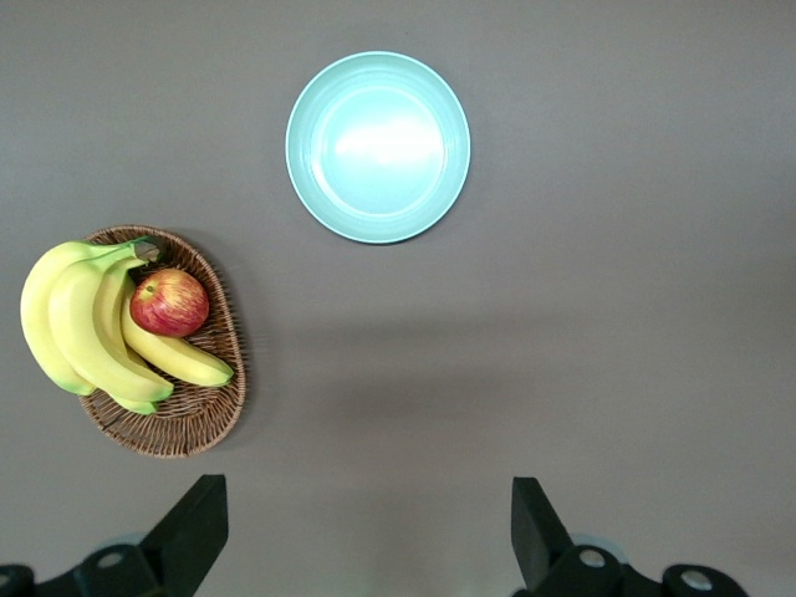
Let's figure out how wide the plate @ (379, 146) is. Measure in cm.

19.8

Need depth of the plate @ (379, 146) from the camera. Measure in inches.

20.8

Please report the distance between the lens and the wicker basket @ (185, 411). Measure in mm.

584

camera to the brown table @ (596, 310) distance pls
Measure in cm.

56.1

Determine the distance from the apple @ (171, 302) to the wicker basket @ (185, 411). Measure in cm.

15.1

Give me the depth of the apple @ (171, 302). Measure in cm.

51.2

